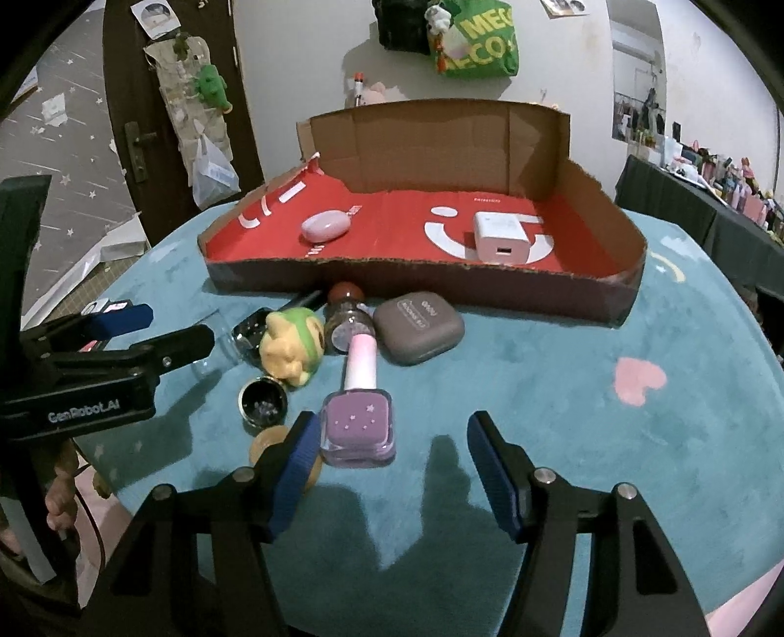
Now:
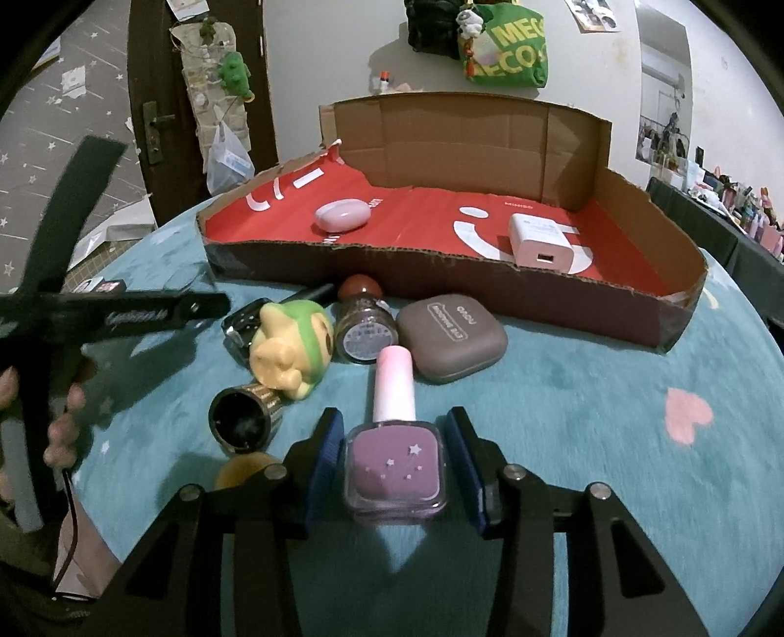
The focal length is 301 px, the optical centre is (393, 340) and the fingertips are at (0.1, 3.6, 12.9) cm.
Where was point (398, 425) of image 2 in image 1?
[359, 392]
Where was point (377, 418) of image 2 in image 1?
[345, 389]
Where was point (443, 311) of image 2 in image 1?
[410, 306]
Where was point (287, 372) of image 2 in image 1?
[292, 364]
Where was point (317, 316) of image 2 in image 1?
[310, 319]
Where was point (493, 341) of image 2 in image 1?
[451, 328]
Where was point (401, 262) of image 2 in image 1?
[374, 270]
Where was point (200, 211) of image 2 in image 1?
[200, 235]
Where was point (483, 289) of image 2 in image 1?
[444, 285]
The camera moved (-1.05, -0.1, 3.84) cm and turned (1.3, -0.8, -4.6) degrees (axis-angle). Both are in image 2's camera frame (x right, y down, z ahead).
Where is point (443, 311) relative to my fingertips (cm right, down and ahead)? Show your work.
In image 1: (410, 306)
Lens distortion: small
Corrected for the turn = (410, 306) rotated by (-1.3, 0.8, 4.6) degrees = (417, 315)
Parallax in x = 417 - 443 = -26 px
Pixels from centre = 417 - 393 = 24 px
Depth = (focal length × move right - pixels from centre × move ahead) / parallax = (301 × (-1.05) - 24 × 3.84) / (-26) = (-316.05 - 92.16) / (-26) = -408.21 / (-26) = 15.7 cm
Right of the camera = (x - centre x) × depth / focal length = (443 - 393) × 15.7 / 301 = 2.6 cm
Down from the camera = (y - centre y) × depth / focal length = (311 - 340) × 15.7 / 301 = -1.5 cm
From the fingertips = (right, down, depth) - fingertips = (2.6, -1.5, 15.7) - (0.1, 3.6, 12.9) = (2.5, -5.1, 2.8) cm
Between the fingers? no
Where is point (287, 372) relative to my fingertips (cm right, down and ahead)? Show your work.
In image 1: (292, 364)
Lens distortion: small
Corrected for the turn = (292, 364) rotated by (-1.3, 0.8, 4.6) degrees = (295, 363)
Parallax in y = 363 - 372 = -9 px, too small to triangulate
Depth ≈ 11.9 cm
Right of the camera ≈ -4.4 cm
Down from the camera ≈ 1.4 cm
From the fingertips = (right, down, depth) - fingertips = (-4.4, 1.4, 11.9) - (0.1, 3.6, 12.9) = (-4.5, -2.2, -1.0) cm
Between the fingers? no
